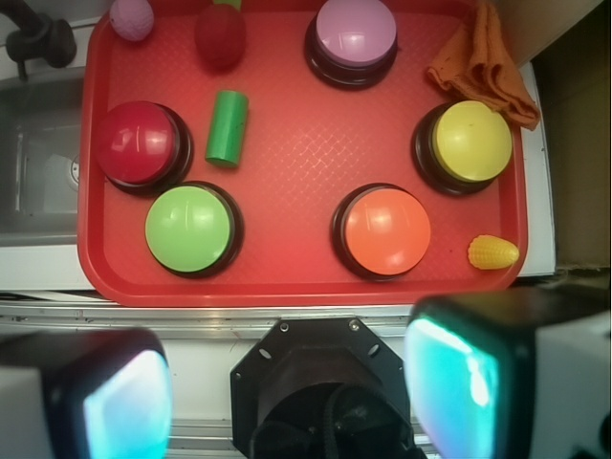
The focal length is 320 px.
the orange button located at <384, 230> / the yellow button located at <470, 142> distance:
11 cm.
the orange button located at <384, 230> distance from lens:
28 cm.
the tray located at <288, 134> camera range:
32 cm.
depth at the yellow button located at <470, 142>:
28 cm.
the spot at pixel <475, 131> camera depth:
28 cm.
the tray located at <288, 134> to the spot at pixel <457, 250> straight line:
21 cm.
